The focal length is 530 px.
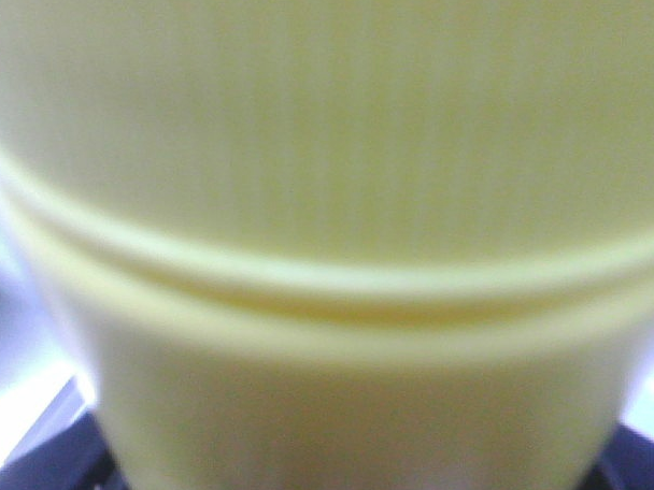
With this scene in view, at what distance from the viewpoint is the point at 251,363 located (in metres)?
0.099

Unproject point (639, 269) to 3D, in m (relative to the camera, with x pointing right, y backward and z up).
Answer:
(0.157, -0.269, -0.012)

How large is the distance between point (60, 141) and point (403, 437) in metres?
0.199

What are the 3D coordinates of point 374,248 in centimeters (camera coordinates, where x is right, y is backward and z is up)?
(2.2, -23.9, -0.2)

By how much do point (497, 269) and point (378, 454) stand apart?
18.6 centimetres

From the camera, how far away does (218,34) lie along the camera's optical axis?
0.186 meters

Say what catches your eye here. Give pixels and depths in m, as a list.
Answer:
- yellow bottle [328, 201]: 0.224 m

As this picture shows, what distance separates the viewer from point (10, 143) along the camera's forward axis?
0.238 meters

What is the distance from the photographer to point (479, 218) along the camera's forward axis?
23.4 centimetres

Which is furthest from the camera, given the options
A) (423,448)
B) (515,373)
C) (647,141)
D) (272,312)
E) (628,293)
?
(628,293)

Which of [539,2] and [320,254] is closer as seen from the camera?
[539,2]

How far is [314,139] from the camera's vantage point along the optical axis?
0.680 feet

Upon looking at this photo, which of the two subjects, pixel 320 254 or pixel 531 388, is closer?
pixel 531 388

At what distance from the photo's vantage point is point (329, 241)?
23.5cm

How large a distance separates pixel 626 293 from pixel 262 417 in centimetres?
24.0

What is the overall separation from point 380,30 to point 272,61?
4.0 centimetres

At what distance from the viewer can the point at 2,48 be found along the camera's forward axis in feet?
0.647

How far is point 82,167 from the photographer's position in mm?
236
